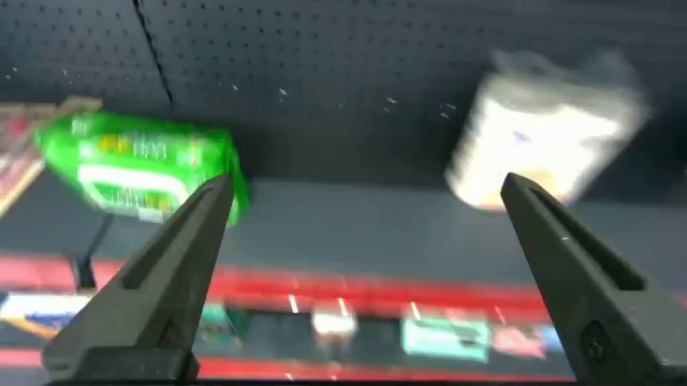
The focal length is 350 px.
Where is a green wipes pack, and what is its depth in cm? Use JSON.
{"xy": [136, 161], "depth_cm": 36.3}
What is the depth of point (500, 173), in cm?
42.3
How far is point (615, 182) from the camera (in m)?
0.516
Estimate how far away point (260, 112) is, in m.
0.587
